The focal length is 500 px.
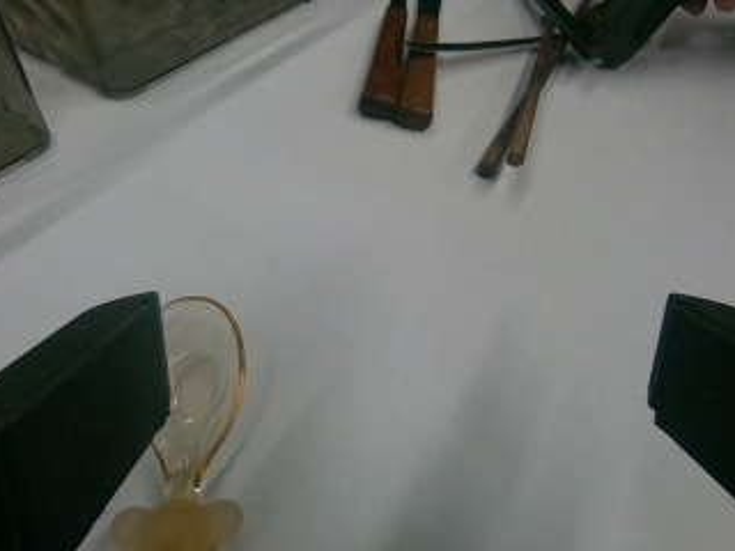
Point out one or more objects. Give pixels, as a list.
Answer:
- clear spoon (196, 379)

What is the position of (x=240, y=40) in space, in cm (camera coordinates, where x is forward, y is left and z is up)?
(25.2, 6.5, 12.0)

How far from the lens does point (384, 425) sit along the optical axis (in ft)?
0.45

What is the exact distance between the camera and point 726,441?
0.07 metres

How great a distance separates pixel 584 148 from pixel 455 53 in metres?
0.09

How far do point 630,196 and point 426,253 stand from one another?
0.10 m

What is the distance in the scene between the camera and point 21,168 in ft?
0.59

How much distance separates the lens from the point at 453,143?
0.732ft

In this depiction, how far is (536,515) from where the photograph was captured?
0.13m

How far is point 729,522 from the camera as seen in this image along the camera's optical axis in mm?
134

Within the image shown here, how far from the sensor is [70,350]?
0.07 m

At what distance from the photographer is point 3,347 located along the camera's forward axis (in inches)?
5.40

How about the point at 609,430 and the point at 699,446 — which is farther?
the point at 609,430

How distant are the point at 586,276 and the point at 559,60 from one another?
158 mm

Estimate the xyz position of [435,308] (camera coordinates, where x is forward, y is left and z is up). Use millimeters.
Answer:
(166, -22, -11)

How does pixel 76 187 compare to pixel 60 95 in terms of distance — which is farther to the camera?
pixel 60 95

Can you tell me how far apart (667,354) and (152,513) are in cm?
10.5

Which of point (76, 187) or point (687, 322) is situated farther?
point (76, 187)
